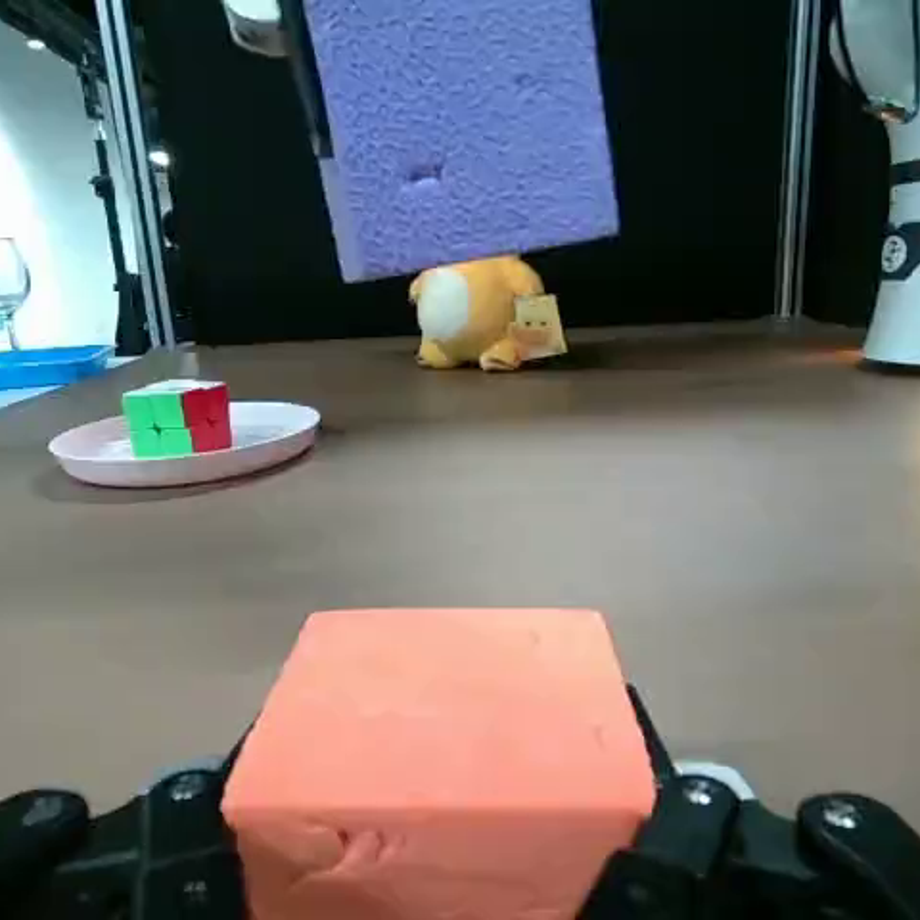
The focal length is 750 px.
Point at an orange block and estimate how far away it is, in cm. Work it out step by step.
Pixel: (441, 765)
Edges: (238, 764), (646, 764)
Span in the image = 646 - 238 = 408 px
Real span: about 5.9 cm
Distance from the camera = focal length * real span / span in the image = 750 * 5.9 / 408 = 10.8 cm
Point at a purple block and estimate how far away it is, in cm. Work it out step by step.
Pixel: (466, 110)
Edges: (335, 139), (603, 104)
Span in the image = sqrt((603 - 335)^2 + (139 - 104)^2) = 270 px
Real span: about 10.1 cm
Distance from the camera = focal length * real span / span in the image = 750 * 10.1 / 270 = 28.1 cm
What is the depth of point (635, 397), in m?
0.695
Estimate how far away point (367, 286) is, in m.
1.334
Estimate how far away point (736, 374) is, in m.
0.804
